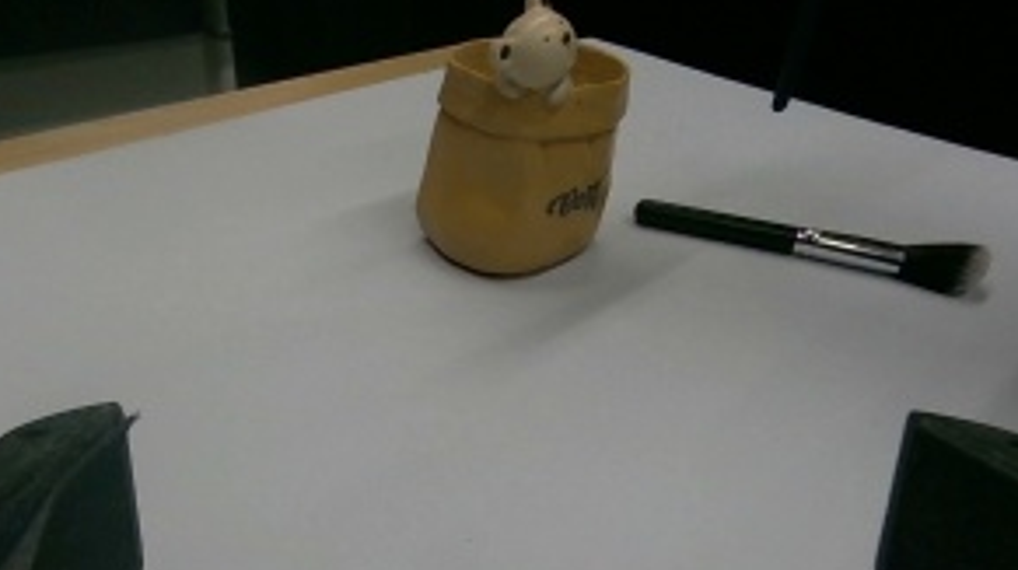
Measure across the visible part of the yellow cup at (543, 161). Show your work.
Physical size ≈ 7.5 cm
Opposite edges: (432, 139), (610, 175)
Size in the image = √((610 - 432)² + (175 - 139)²) = 182 px
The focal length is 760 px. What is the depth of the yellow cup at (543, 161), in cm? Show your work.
Depth = focal length · physical size / size in the image = 760 · 7.5 / 182 = 31.3 cm
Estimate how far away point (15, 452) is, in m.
0.075
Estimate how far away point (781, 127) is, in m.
0.494
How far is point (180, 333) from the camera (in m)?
0.276
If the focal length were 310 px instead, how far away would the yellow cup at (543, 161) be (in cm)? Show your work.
Depth = focal length · physical size / size in the image = 310 · 7.5 / 182 = 12.8 cm
